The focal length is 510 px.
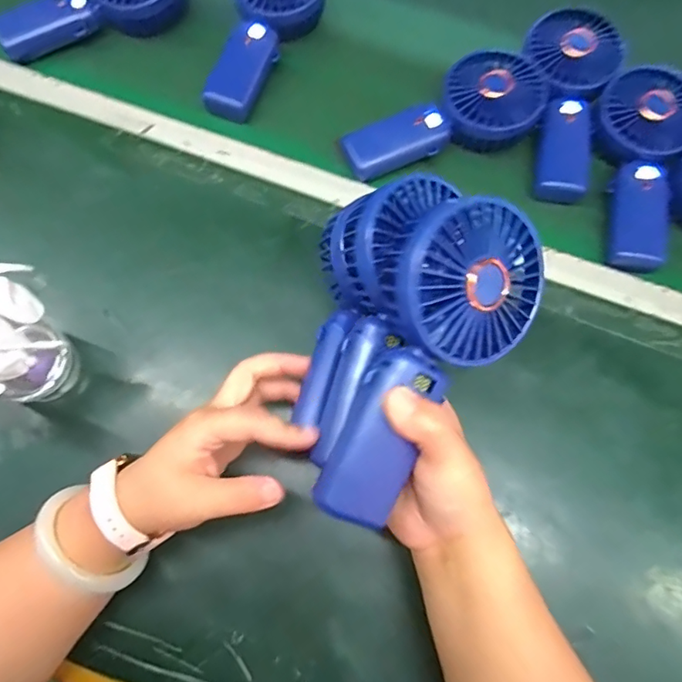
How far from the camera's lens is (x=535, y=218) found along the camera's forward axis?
1.561 feet

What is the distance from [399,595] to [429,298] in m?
0.23

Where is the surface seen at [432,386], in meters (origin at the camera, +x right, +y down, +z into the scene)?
(0.049, 0.024, 0.275)

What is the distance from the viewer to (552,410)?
0.39 meters

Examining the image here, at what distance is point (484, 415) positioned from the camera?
1.301 ft

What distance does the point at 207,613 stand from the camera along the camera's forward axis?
0.36 metres

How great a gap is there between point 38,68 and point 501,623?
61.5 cm

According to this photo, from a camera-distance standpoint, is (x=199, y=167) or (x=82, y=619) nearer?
(x=82, y=619)

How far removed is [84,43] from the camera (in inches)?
19.68

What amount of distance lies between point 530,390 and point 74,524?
1.102 feet

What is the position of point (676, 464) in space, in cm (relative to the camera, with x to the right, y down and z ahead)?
(25.1, 9.2, 38.1)

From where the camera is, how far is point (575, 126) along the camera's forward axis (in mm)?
454

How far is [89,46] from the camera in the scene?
19.81 inches

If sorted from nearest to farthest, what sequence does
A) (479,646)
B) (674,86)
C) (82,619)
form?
(479,646) < (82,619) < (674,86)

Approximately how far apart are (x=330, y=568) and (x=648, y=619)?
0.22 m

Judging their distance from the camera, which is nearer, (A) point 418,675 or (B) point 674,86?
(A) point 418,675

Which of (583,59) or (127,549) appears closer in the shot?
(127,549)

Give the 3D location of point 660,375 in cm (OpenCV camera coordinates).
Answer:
(24.7, 2.7, 39.5)

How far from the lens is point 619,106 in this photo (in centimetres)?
44.6

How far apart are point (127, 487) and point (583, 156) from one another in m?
0.45

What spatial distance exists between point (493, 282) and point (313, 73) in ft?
1.32

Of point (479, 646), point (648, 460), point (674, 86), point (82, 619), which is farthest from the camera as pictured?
point (674, 86)

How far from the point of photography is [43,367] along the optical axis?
40.8cm
